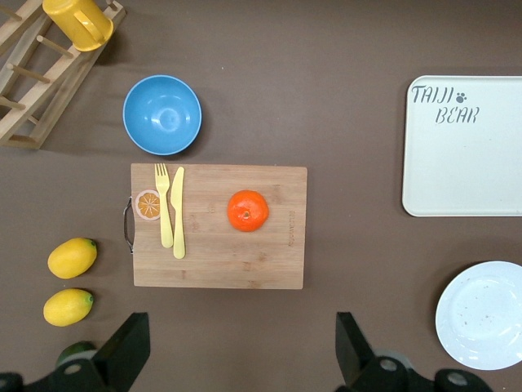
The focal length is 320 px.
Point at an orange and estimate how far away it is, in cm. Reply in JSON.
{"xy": [247, 210], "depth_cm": 54.2}
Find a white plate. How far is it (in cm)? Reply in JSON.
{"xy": [481, 314], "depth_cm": 63.7}
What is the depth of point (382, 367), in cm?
10.2
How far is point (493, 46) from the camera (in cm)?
58.6
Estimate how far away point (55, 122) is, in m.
0.587
